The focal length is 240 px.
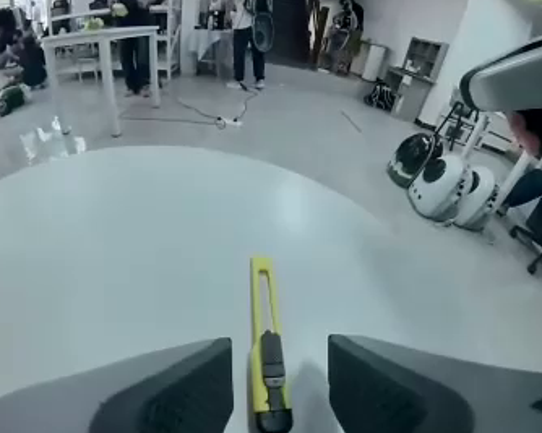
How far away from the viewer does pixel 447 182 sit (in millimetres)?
1246

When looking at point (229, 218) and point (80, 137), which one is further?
point (80, 137)

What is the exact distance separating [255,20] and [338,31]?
2.68 metres

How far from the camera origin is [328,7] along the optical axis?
420.5cm

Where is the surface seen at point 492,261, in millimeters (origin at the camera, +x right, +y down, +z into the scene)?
(1426, 286, 1228)

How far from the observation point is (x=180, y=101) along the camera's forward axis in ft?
7.97

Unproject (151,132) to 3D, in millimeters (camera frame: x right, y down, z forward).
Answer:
(-952, -677, 1796)

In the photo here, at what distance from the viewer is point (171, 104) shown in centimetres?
231.8

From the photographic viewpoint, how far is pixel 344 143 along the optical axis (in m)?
2.19

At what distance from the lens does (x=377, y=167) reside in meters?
1.92

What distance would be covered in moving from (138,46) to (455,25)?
160.61 inches

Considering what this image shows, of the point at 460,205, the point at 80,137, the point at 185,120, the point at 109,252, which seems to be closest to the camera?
the point at 109,252

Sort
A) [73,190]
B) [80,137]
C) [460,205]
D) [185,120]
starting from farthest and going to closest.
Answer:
[185,120], [80,137], [460,205], [73,190]

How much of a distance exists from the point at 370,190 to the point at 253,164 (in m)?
1.54

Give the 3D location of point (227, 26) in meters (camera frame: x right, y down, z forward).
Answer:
(-0.637, -2.768, 3.032)

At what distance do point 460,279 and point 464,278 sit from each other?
2.03 inches

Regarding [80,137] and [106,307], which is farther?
[80,137]

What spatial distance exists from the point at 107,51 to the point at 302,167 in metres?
1.56

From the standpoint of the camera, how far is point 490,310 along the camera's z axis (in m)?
0.95

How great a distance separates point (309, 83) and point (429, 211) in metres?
3.43

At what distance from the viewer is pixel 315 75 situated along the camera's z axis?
151.32 inches

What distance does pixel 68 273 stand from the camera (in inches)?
5.16
